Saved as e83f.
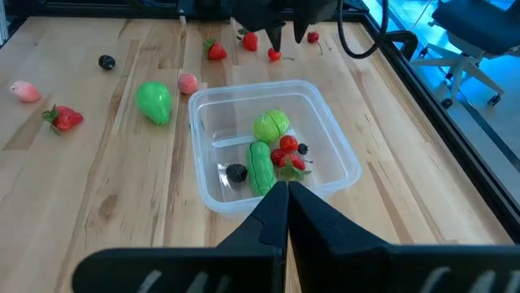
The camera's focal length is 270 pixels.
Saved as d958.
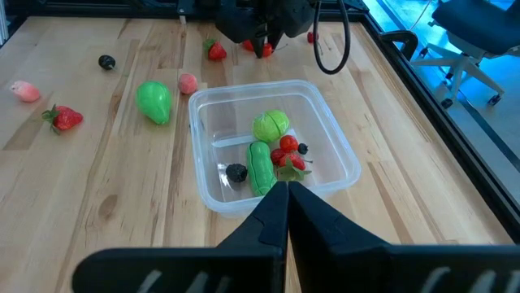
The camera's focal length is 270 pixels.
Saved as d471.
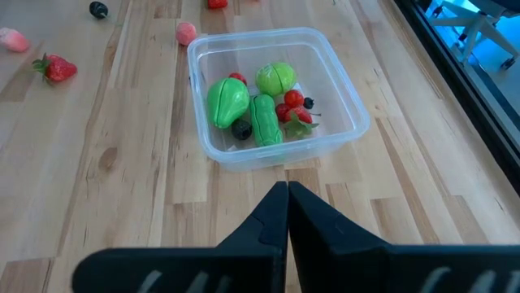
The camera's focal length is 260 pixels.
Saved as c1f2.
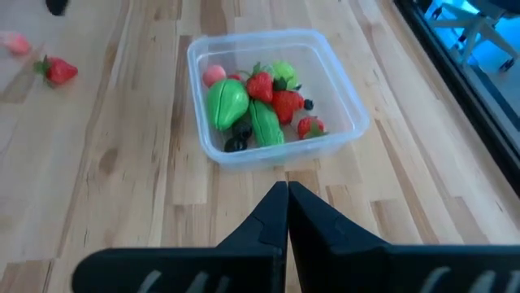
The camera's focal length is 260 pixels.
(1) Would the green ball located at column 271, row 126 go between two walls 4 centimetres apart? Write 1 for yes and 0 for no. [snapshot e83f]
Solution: 0
